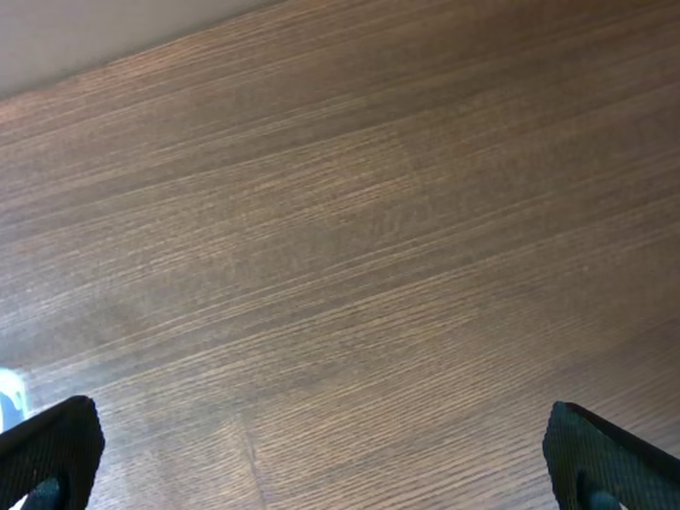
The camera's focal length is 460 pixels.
[request] How far is the surface at column 291, row 40 from me, looking through this camera?
[reply] 0.363 meters.
[request] What is the distance between the camera and the surface at column 152, row 71?
[reply] 0.354 meters.
[request] camera distance: the surface at column 333, row 390 less than the surface at column 186, row 46?
[reply] Yes.
[request] Can you measure the surface at column 291, row 40 to the surface at column 186, row 46?
[reply] 0.084 meters.
[request] Where along the depth axis is the surface at column 159, row 444, counting from the camera?
[reply] 0.280 meters.
[request] What is the distance between the camera and the surface at column 604, row 33?
[reply] 0.368 meters.
[request] The surface at column 391, row 106: more than 0.2 meters from the lens or not?
[reply] Yes.
